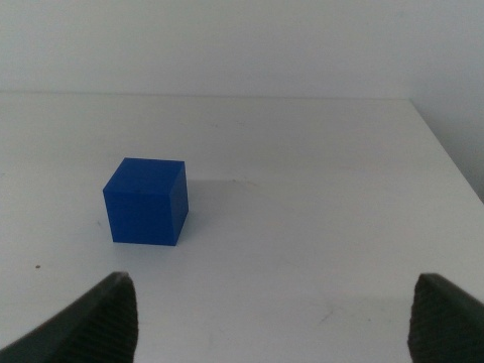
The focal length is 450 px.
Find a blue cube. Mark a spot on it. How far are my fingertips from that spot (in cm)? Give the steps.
Where the fingertips would meet: at (273, 306), depth ≈ 11.9 cm
Blue cube: at (145, 202), depth ≈ 33.8 cm
Forward = object depth - fingertip depth = 33.8 - 11.9 = 21.9 cm
Right of the fingertips ≈ -8.1 cm
Down from the fingertips ≈ -1.8 cm
Distance = sqrt(forward^2 + right^2 + down^2) = sqrt(21.9^2 + (-8.1)^2 + (-1.8)^2) = 23.4 cm
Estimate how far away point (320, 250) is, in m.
0.361
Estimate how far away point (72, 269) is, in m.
0.339
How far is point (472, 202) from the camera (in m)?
0.420
